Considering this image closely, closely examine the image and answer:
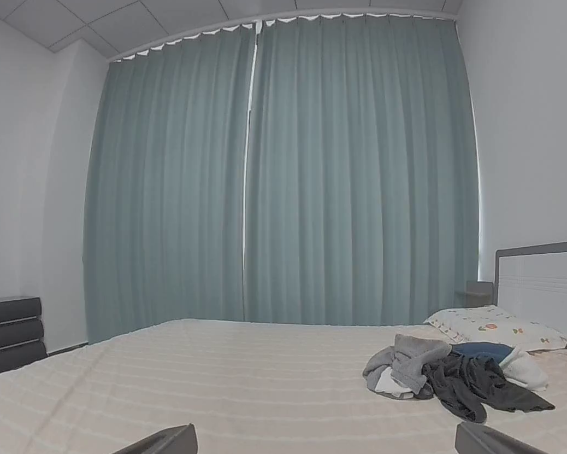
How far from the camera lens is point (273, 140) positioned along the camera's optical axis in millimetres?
2155

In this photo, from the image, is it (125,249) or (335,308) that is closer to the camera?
(335,308)

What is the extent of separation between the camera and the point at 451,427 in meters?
0.405

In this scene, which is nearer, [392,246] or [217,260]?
[392,246]

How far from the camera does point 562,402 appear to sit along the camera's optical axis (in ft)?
1.277

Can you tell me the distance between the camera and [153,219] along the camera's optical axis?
2.305 meters

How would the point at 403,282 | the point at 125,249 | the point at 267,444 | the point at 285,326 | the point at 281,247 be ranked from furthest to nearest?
the point at 125,249
the point at 281,247
the point at 403,282
the point at 285,326
the point at 267,444

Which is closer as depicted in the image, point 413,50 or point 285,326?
point 285,326

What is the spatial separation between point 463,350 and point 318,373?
456 millimetres

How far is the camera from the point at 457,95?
189.9cm

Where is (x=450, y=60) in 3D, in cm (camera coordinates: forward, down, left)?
(195.0, -141.2, -127.3)

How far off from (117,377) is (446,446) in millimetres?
886

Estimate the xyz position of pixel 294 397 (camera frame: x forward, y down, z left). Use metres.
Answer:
(0.612, 0.415, -0.019)

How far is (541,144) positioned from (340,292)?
4.921ft

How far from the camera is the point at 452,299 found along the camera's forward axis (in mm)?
1752

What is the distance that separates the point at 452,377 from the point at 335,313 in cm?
132.8

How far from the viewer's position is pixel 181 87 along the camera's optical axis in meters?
2.433

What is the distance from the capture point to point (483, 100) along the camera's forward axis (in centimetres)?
166.7

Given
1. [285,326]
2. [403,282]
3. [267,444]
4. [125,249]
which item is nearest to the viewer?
[267,444]

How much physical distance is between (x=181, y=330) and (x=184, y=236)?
0.945m

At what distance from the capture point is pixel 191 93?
2395 millimetres

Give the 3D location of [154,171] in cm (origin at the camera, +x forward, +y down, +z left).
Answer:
(236.5, -49.3, 108.9)

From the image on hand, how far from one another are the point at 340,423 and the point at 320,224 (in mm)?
1577
